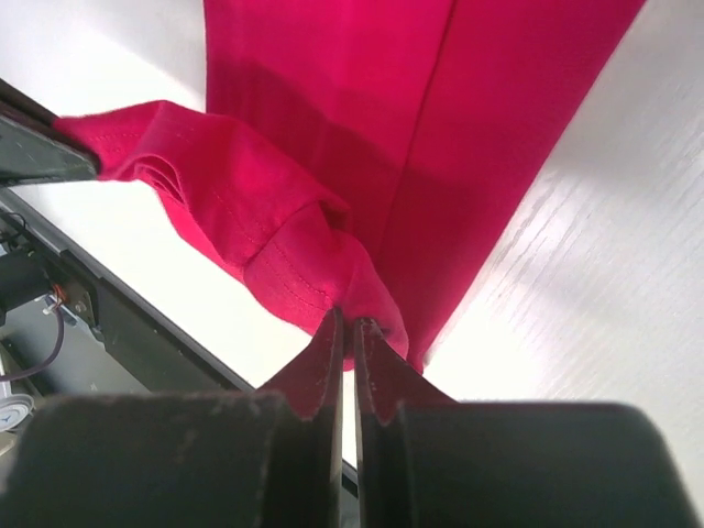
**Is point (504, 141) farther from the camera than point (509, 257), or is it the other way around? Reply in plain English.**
Point (509, 257) lies farther out.

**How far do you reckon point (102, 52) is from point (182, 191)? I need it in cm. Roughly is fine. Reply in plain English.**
Roughly 20 centimeters.

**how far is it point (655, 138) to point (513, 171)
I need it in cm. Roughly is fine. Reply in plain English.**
5 centimeters

